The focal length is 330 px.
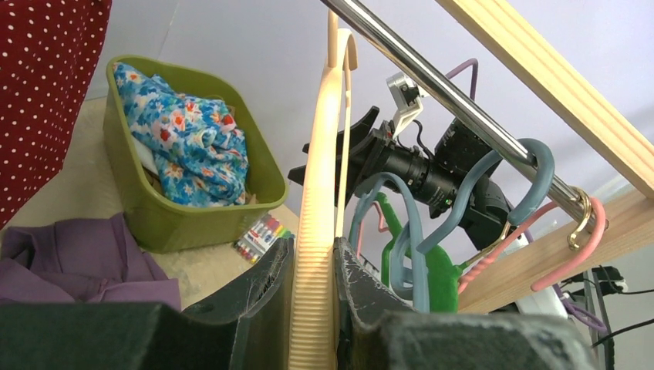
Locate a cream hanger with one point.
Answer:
(316,293)

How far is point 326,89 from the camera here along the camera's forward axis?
17.0 cm

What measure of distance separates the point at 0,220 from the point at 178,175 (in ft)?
0.90

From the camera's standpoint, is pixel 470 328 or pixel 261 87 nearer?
pixel 470 328

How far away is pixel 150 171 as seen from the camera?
0.58m

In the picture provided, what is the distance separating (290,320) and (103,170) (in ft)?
2.25

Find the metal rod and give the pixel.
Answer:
(432, 84)

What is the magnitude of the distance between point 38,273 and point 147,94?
31.2 cm

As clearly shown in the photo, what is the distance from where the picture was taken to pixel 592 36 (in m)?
0.62

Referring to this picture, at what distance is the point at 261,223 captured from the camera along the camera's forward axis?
0.78 m

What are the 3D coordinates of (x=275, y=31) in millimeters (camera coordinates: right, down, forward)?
(-128, -358, 752)

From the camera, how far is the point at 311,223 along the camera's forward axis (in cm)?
13.2

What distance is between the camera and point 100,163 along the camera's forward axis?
0.64 meters

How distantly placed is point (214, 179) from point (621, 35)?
0.80m

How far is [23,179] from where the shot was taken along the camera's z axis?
0.32 meters

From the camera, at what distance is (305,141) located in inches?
33.41

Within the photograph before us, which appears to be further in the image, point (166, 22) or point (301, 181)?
point (166, 22)

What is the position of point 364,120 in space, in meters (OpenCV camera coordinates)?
(0.045, -0.095, 0.465)

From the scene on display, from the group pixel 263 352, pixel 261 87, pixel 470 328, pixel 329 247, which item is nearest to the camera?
pixel 470 328
